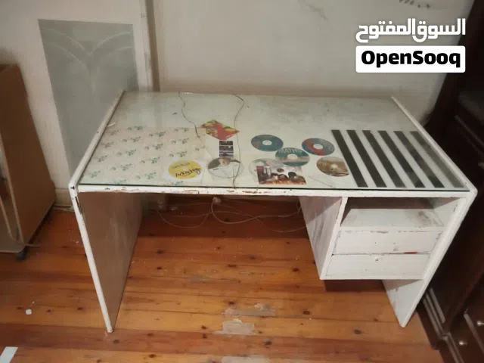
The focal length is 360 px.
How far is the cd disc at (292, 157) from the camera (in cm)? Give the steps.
Edge pixels: (275, 156), (309, 158)
Physical span ~ 12.1 cm
Span in pixels = sqrt((309 - 275)**2 + (158 - 156)**2) = 34 px
Depth = focal length * physical span / span in pixels = 360 * 12.1 / 34 = 128.1 cm
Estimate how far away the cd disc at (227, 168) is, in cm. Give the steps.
Edge pixels: (207, 165), (242, 169)
Physical span ~ 11.7 cm
Span in pixels = sqrt((242 - 207)**2 + (169 - 165)**2) = 35 px
Depth = focal length * physical span / span in pixels = 360 * 11.7 / 35 = 120.3 cm
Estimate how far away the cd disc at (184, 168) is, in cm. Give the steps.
Edge pixels: (167, 169), (202, 169)
Physical span ~ 11.2 cm
Span in pixels = 202 - 167 = 35 px
Depth = focal length * physical span / span in pixels = 360 * 11.2 / 35 = 115.2 cm
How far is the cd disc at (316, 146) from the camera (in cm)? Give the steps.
Edge pixels: (301, 143), (334, 150)
Physical span ~ 12.3 cm
Span in pixels = sqrt((334 - 301)**2 + (150 - 143)**2) = 34 px
Depth = focal length * physical span / span in pixels = 360 * 12.3 / 34 = 130.2 cm
